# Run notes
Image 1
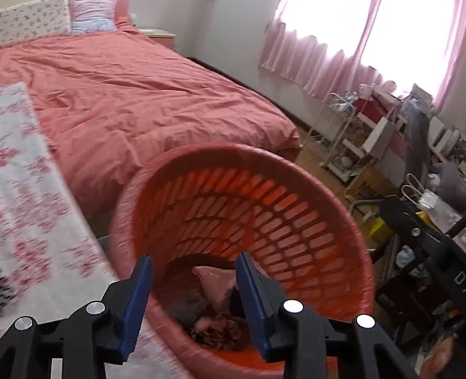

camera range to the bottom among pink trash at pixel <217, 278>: 41 cm.
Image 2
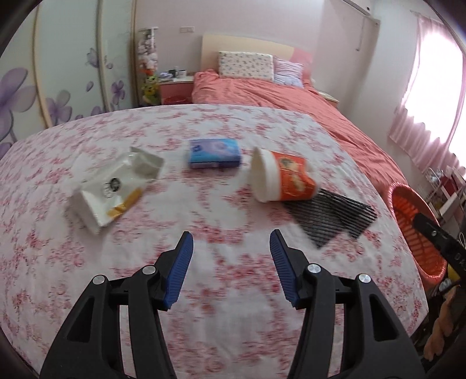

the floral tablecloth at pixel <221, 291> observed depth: 14 cm.
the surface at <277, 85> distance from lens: 178 cm.
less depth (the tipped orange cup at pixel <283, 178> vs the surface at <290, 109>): The tipped orange cup at pixel <283, 178>.
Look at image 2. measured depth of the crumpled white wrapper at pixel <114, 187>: 18 cm.
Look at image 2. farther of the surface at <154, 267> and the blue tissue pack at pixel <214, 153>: The blue tissue pack at pixel <214, 153>.
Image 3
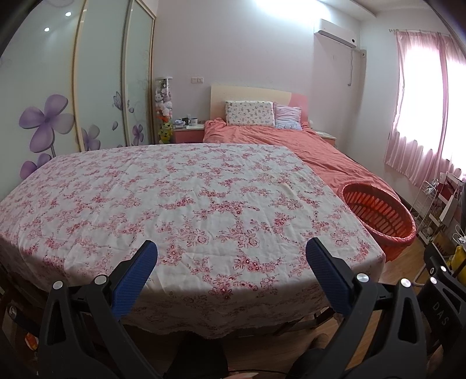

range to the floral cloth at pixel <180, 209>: 32 cm.
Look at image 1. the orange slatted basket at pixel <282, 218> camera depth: 36 cm.
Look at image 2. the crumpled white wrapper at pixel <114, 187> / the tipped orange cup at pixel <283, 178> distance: 19 cm.
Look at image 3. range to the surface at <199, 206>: 33 cm.
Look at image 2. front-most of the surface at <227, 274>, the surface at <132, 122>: The surface at <227, 274>.
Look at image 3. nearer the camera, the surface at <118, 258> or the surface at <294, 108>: The surface at <118, 258>.
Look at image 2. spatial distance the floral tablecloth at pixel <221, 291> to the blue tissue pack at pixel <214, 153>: 17 cm.
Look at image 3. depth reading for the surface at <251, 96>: 230 cm.
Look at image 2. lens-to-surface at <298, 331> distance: 11 cm.
